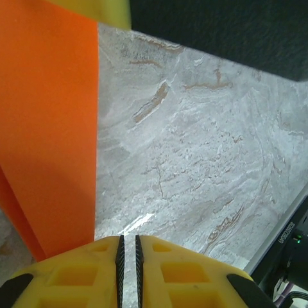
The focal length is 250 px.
The paper at (27, 109) has a depth from the camera of 3 in.
According to the wrist camera, the paper at (27, 109) sits relative to the claw's center line at 2 in up.
In the photo, the paper at (27, 109) is found to the left of the gripper.
